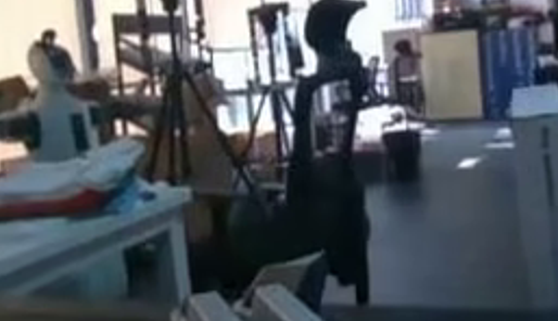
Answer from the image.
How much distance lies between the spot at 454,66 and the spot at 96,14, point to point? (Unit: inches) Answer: about 161.3 in
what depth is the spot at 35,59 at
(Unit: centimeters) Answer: about 318.3 cm
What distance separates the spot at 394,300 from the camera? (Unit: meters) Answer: about 2.930 m
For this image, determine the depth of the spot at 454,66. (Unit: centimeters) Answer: about 796.9 cm
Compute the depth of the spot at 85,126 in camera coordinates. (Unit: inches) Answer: about 127.9 in
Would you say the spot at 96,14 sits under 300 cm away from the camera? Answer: no
